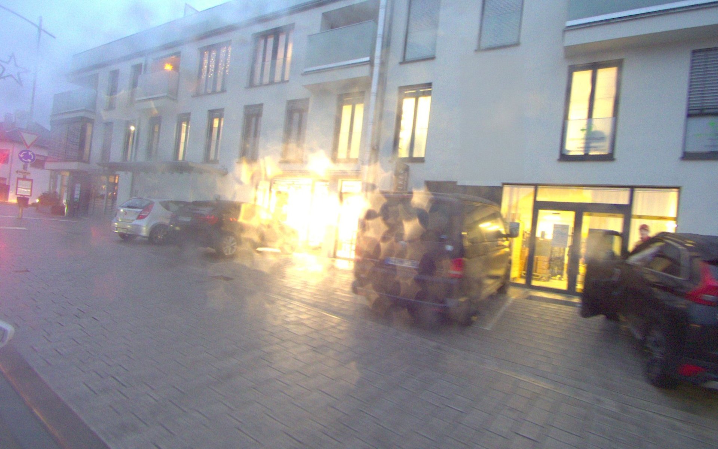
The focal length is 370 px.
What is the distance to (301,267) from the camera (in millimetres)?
9646

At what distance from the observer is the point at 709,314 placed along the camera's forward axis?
3.55 meters

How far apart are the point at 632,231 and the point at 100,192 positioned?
2649cm

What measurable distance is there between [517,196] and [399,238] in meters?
6.36

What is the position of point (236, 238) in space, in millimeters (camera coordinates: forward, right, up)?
(10324, -3458, -114)

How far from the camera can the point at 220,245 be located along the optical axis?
9733mm

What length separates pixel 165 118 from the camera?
63.2 feet

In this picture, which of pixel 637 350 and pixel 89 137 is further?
pixel 89 137

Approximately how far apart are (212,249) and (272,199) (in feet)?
18.0

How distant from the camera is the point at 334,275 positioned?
888 centimetres

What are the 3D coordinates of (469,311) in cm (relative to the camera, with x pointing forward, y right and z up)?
(548, 161, -111)

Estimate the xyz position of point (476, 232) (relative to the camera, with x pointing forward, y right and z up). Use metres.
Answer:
(5.09, 1.60, 0.03)

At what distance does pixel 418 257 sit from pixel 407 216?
1.97 feet

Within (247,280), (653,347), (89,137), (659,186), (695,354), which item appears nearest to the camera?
(695,354)

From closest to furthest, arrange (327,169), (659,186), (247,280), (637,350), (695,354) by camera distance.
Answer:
(695,354) < (637,350) < (247,280) < (659,186) < (327,169)

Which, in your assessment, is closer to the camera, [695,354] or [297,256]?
[695,354]

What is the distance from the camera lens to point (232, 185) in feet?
53.3

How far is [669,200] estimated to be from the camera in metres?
8.93

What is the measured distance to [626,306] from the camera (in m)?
5.77

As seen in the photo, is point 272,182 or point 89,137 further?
point 89,137

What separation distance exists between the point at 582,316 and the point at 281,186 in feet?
37.8

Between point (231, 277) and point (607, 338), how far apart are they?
6840 millimetres

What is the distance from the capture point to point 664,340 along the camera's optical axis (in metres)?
3.97
